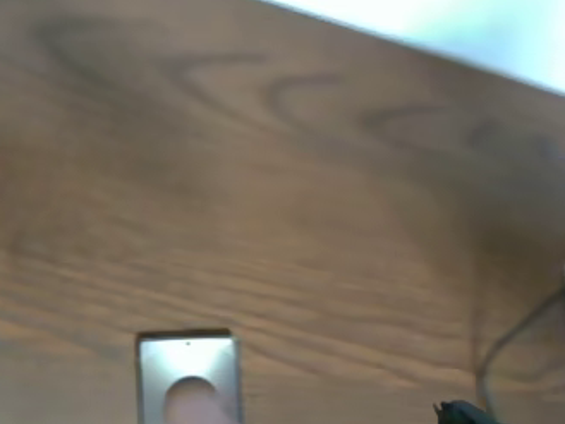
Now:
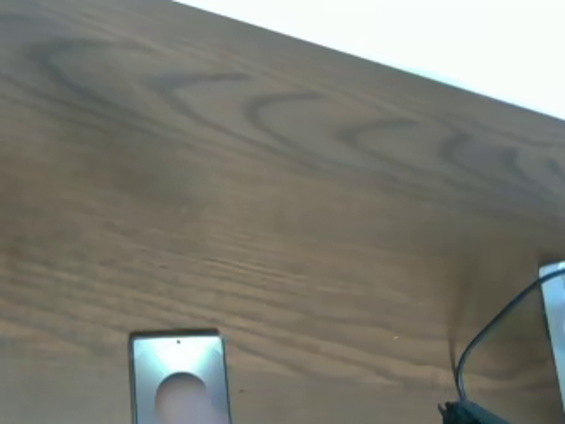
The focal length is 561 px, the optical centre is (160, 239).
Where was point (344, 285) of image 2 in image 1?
[364, 283]
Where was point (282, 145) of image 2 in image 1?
[301, 131]
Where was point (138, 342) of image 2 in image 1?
[145, 344]
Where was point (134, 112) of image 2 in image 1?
[144, 96]
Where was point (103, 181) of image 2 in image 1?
[110, 170]
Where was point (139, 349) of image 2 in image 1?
[147, 351]
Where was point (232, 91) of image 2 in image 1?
[249, 74]
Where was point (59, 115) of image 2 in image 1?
[63, 99]
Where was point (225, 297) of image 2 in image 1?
[239, 296]
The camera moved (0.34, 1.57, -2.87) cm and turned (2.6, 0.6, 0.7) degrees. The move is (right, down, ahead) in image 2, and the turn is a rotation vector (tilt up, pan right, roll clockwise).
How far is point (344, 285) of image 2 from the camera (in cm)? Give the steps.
In image 1: (364, 283)
Lens distortion: small
With the camera's turn undone = (364, 283) rotated by (-2.6, -0.6, -0.7) degrees = (359, 306)
Parallax in y = 306 - 285 = 21 px
Pixels from centre = 306 - 239 = 67 px
Depth = (focal length * move down - pixels from centre * move ahead) / parallax = (561 * 1.57 - 67 * (-2.87)) / 21 = (880.77 - (-192.29)) / 21 = 1073.06 / 21 = 51.1 cm
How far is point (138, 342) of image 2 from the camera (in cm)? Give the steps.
In image 1: (145, 344)
Lens distortion: small
With the camera's turn undone = (145, 344) rotated by (-2.6, -0.6, -0.7) degrees = (140, 371)
Parallax in y = 371 - 342 = 29 px
Pixels from centre = 371 - 239 = 132 px
Depth = (focal length * move down - pixels from centre * move ahead) / parallax = (561 * 1.57 - 132 * (-2.87)) / 29 = (880.77 - (-378.84)) / 29 = 1259.61 / 29 = 43.4 cm
